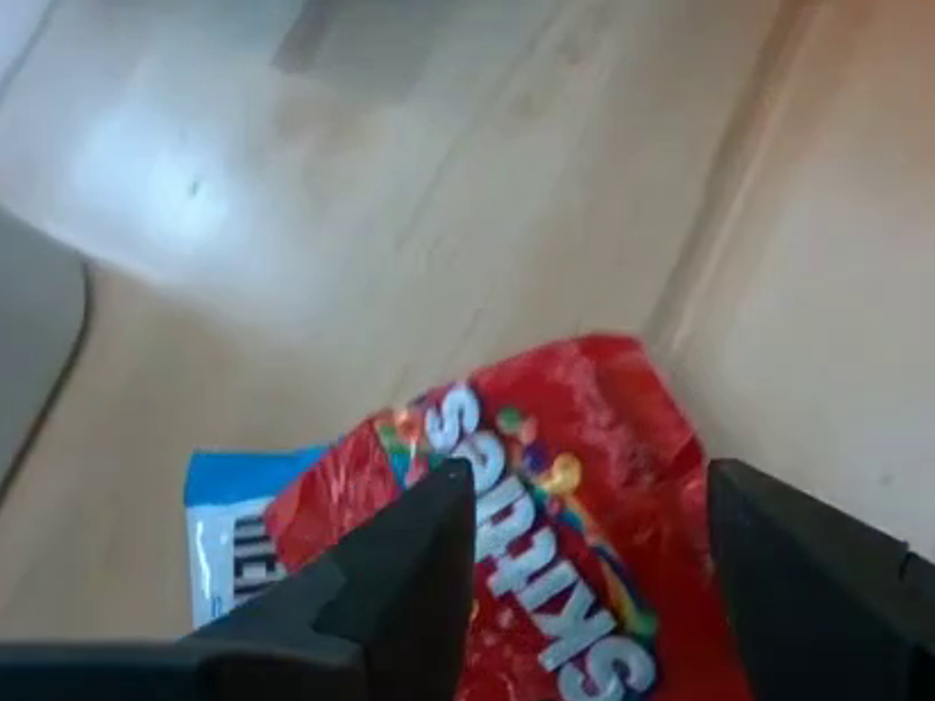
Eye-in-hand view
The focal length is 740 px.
distance camera the red pack at (543, 547)
Answer in inches.
approximately 4.6 inches

What's the planar correction from the current tool axis to the red pack at (543, 547) (inches)?
0.3 inches to the left; 0.5 inches down

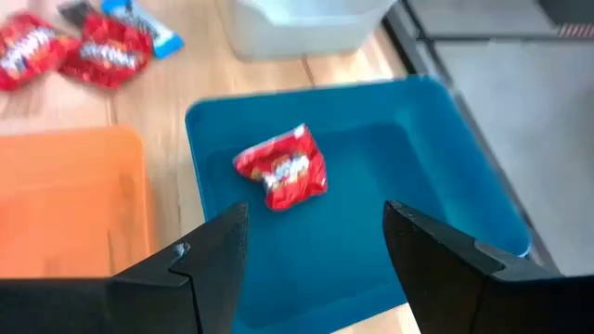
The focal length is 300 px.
distance camera the blue bin at (465, 194)
Answer in inches.
approximately 11.9 inches

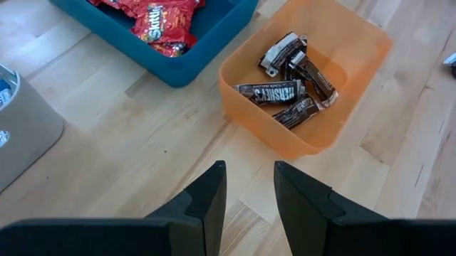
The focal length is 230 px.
distance camera the orange bin at (357, 49)
Answer in inches.
approximately 11.7 inches

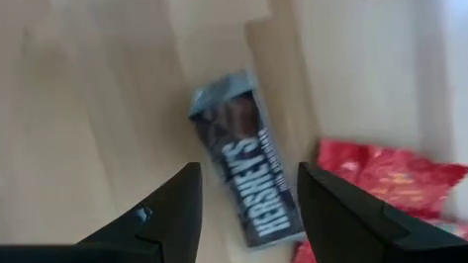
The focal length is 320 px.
distance camera the dark chocolate bar
Answer in inches.
approximately 5.3 inches

